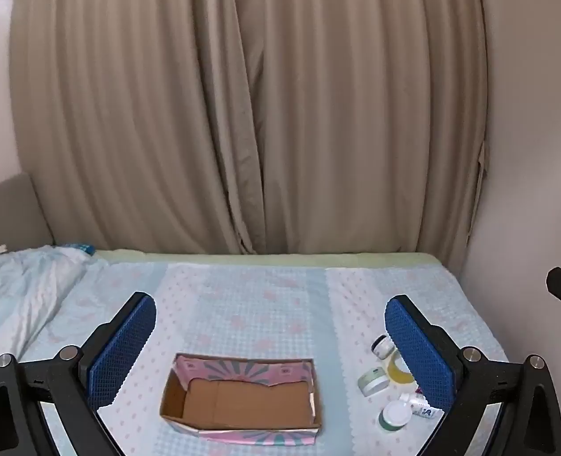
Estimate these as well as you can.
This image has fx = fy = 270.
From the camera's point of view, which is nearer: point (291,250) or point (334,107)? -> point (334,107)
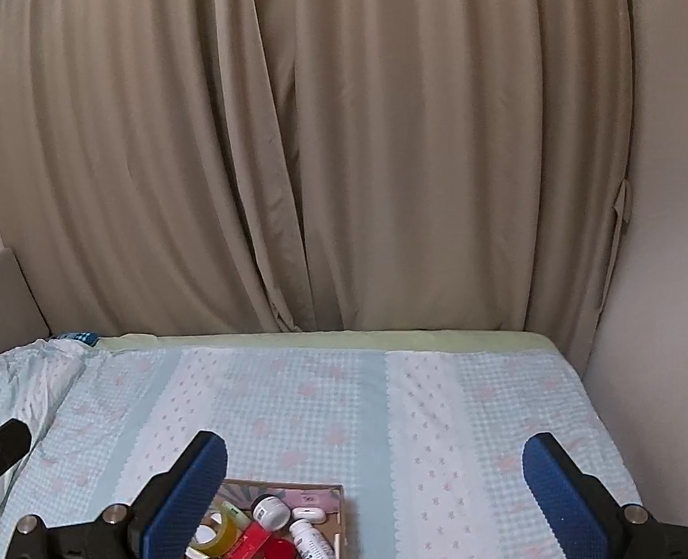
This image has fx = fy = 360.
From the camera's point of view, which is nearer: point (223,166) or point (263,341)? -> point (223,166)
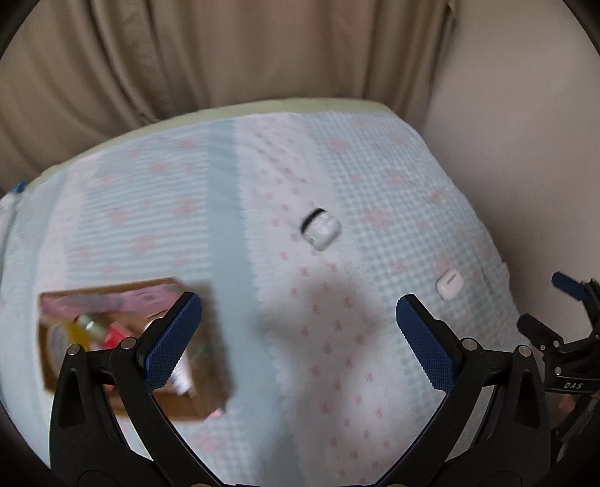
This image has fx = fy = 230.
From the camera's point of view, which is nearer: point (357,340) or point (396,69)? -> point (357,340)
